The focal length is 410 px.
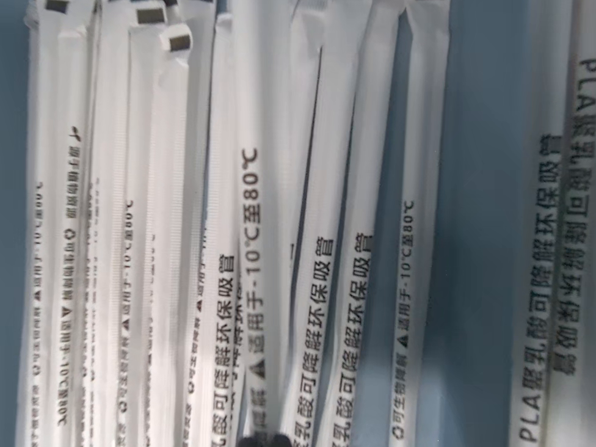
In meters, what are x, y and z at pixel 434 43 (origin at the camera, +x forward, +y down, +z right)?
(0.141, -0.056, 0.044)

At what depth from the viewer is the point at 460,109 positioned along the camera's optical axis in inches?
5.62

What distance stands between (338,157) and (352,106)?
0.68 inches

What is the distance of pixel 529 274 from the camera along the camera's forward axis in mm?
144

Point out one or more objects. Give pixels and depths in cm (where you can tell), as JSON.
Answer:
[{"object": "straws", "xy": [105, 218], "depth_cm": 16.0}, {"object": "storage box", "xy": [480, 154]}]

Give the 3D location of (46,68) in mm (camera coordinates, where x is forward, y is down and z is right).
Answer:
(166, -63, -110)

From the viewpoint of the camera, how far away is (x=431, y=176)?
0.469 ft

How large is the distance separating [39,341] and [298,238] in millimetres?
121

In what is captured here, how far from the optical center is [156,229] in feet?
0.51

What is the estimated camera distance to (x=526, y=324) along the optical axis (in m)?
0.14

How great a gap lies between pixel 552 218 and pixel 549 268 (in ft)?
0.05

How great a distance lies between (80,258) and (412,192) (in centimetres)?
13.4

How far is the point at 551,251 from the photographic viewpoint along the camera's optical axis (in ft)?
0.47

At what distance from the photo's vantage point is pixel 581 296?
5.60 inches

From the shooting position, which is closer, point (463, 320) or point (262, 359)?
point (262, 359)

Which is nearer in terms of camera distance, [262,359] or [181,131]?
[262,359]

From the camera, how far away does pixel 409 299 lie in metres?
0.14
